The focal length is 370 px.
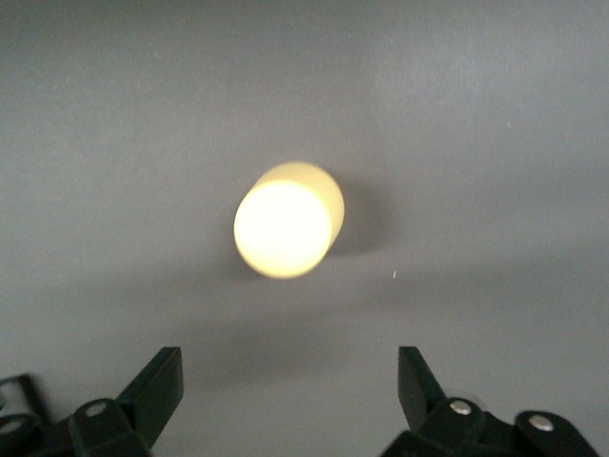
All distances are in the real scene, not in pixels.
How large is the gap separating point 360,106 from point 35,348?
34.6cm

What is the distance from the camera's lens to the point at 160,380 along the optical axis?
12.9 cm

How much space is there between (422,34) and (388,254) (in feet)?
0.54

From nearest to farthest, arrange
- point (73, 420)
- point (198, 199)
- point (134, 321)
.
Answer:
point (73, 420)
point (198, 199)
point (134, 321)

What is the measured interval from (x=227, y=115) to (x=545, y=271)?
28.1 centimetres

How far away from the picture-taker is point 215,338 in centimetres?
31.6

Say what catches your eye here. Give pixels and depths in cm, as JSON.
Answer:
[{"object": "yellow cup", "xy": [288, 221], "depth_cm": 20.9}]

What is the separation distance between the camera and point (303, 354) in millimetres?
316

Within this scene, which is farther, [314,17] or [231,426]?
[231,426]

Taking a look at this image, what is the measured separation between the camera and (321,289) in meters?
0.30

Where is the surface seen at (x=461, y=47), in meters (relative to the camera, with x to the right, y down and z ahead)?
(0.112, -0.133, 0.265)

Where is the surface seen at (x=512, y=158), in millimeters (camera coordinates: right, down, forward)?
(157, -54, 279)

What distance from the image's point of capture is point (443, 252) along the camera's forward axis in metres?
0.29

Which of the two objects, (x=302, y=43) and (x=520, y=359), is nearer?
(x=302, y=43)

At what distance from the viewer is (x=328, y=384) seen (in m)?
0.32

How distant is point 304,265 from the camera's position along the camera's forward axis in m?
0.22

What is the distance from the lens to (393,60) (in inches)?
10.55

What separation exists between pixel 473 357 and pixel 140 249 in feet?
0.96
